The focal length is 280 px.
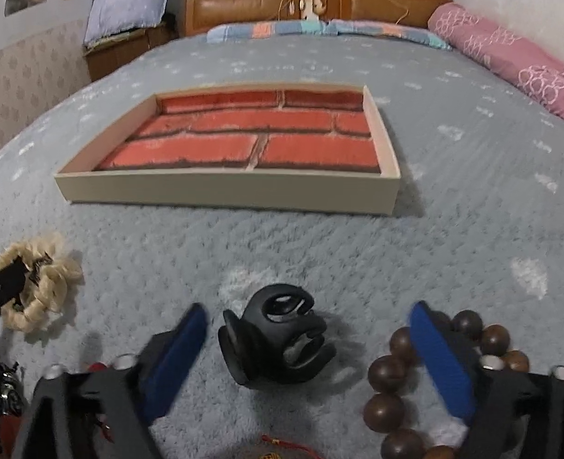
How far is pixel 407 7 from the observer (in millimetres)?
1214

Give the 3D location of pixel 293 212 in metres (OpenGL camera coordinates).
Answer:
(0.009, 0.013, -0.213)

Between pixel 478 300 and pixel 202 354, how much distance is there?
0.17 m

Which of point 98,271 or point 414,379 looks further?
point 98,271

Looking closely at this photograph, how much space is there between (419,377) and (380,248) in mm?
90

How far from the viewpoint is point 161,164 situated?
0.913 ft

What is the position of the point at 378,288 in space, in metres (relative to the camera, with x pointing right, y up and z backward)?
(0.057, -0.035, -0.161)

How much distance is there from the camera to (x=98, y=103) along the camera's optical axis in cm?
55.3

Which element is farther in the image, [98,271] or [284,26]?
[284,26]

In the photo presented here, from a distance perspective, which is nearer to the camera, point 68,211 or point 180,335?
point 180,335

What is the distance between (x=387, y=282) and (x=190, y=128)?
0.990 ft

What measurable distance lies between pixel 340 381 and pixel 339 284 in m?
0.06

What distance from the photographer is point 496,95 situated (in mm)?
469

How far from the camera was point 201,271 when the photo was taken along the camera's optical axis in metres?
0.18

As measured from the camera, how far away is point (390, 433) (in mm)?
92

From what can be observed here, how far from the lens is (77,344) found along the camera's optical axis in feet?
0.45

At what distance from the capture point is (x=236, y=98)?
38.8 cm

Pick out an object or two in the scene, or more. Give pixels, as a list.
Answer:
- brown wooden bead bracelet [399, 402]
